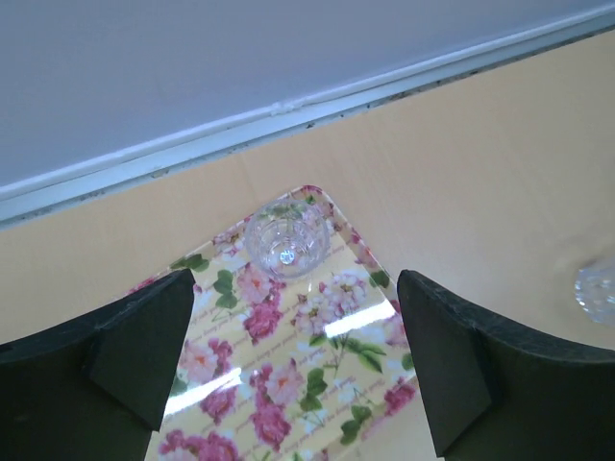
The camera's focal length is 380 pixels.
(1) From the camera's point of view, is pixel column 144, row 334 more than 15 cm away? (yes/no)
Solution: no
(2) How far does the camera sit from pixel column 435, row 196? Measure in centimetres. No need to be exact.
Solution: 39
(3) How far is pixel column 83, row 219 from where the picture was taken? Measure in centimetres. No need to be exact.
Solution: 36
